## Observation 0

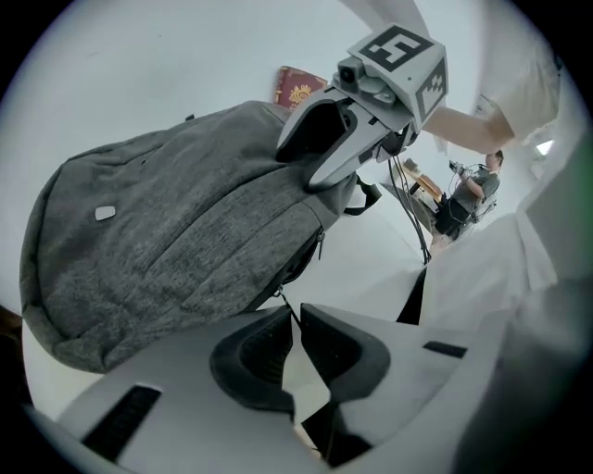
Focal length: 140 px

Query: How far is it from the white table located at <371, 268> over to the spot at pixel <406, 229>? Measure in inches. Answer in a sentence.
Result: A string stretched from the white table located at <371, 268> to the spot at pixel <406, 229> would measure 7 inches.
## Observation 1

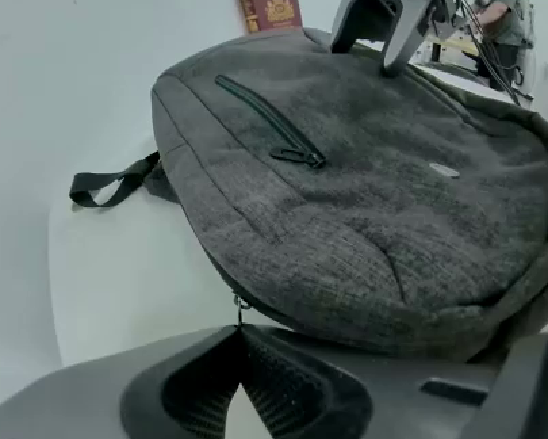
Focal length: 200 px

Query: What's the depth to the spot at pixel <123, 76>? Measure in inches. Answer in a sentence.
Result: From the lens, the spot at pixel <123, 76> is about 11 inches away.
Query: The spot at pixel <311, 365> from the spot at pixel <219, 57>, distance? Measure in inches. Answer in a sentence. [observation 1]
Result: The segment joining the spot at pixel <311, 365> and the spot at pixel <219, 57> has a length of 12 inches.
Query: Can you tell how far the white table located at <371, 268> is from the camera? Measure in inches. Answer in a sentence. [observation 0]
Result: Along the camera's viewing axis, the white table located at <371, 268> is 7 inches out.
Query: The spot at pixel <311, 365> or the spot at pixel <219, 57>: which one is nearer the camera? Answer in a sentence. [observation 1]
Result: Depth-wise, of the spot at pixel <311, 365> and the spot at pixel <219, 57>, the nearer is the spot at pixel <311, 365>.
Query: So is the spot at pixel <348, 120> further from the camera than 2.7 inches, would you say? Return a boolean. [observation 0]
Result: True
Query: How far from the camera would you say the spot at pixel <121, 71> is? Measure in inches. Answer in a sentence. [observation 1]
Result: The scene depth at the spot at pixel <121, 71> is 10 inches.
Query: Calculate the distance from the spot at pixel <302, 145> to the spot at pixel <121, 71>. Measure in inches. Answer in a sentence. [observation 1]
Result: The Euclidean distance from the spot at pixel <302, 145> to the spot at pixel <121, 71> measures 15 inches.
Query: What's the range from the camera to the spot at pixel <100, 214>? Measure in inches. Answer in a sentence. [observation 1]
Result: The distance from the camera to the spot at pixel <100, 214> is 8 inches.
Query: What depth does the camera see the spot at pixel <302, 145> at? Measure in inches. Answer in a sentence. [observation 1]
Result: The spot at pixel <302, 145> appears at a camera distance of 6 inches.
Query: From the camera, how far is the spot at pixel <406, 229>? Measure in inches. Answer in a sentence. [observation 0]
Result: Measured from the camera, the spot at pixel <406, 229> is 11 inches away.
